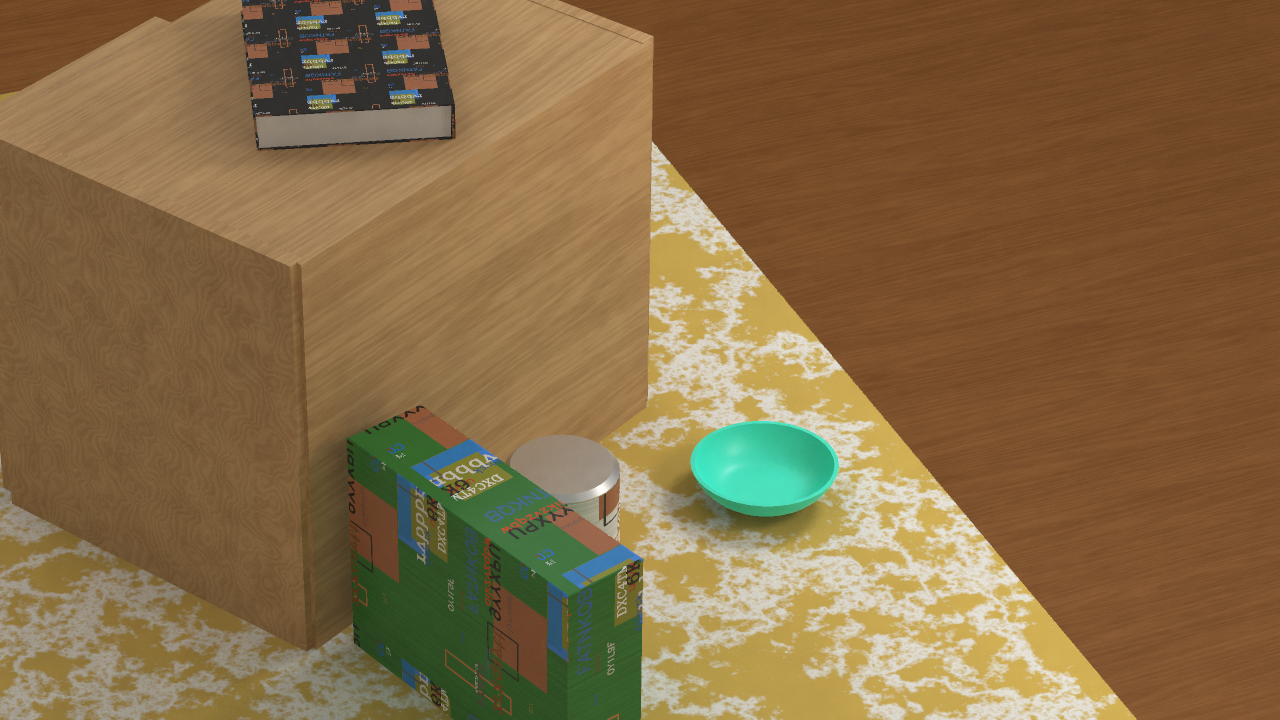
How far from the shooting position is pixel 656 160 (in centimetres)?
304.0

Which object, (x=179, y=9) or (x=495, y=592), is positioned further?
(x=179, y=9)

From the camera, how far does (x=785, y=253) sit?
4408 millimetres

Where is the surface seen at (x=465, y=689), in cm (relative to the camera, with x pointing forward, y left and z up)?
(244.3, 10.8, -20.3)

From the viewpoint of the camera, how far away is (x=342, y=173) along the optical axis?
2.456 m

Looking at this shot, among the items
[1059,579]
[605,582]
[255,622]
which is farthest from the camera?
[1059,579]

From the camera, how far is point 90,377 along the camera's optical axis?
253.7 cm

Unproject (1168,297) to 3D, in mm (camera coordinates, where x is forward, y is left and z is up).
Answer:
(4342, -580, 69)

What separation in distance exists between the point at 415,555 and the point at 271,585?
0.431 ft

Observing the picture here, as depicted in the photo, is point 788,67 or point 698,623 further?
point 788,67

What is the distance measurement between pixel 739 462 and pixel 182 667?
0.422m

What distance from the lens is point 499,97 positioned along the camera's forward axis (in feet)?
8.322

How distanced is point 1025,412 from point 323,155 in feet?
5.883

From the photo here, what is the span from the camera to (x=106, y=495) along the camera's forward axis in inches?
101.74

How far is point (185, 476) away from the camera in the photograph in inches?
99.29

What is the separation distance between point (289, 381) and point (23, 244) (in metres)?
0.224

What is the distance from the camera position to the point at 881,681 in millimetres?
2507
